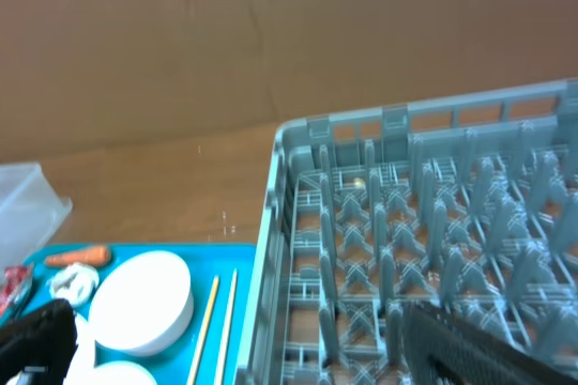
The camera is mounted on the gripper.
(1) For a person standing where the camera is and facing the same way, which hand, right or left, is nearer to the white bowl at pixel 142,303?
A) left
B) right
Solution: A
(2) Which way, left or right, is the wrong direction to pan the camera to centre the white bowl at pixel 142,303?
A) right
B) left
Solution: A
